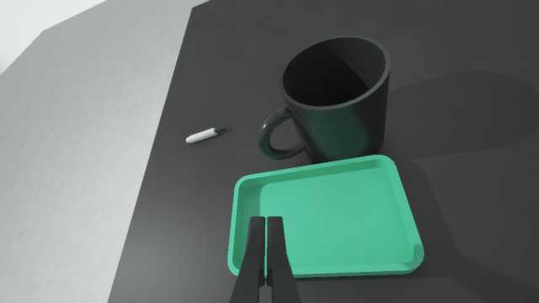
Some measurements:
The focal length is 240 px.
**Left or right: where is the tray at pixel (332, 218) relative to the jaws?
a. left
b. right**
b

**Left or right: where is the spot at pixel (422, 166) relative to the jaws?
a. right
b. left**
a

**Left or right: where is the mug relative to the jaws?
a. left
b. right**
b

